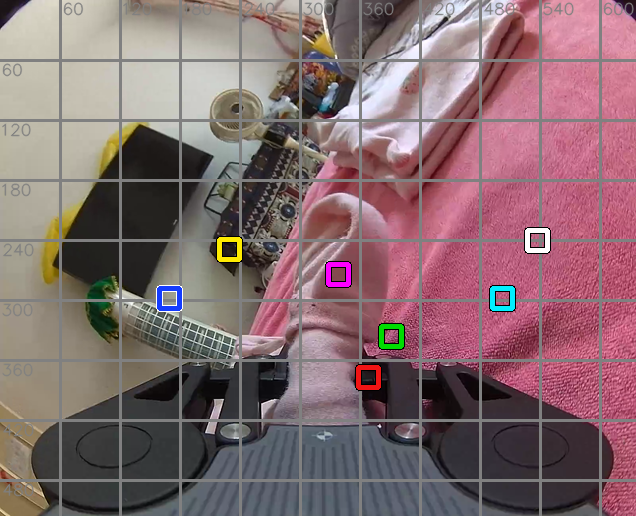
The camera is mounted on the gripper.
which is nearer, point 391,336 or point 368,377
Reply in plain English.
Of point 391,336 and point 368,377, nearest the camera position is point 368,377.

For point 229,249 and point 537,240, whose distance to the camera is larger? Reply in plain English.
Between point 229,249 and point 537,240, the object deeper in the scene is point 229,249.

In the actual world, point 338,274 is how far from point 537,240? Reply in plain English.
The distance separating point 338,274 and point 537,240 is roughly 3.9in.

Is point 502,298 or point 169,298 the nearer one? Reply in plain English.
The nearer to the camera, of point 502,298 and point 169,298, is point 502,298.

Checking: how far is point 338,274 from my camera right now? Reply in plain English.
Measured from the camera, point 338,274 is 4.8in away.

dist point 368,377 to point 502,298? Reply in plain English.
Measured in 3D, the distance from point 368,377 to point 502,298 is 3.3in.

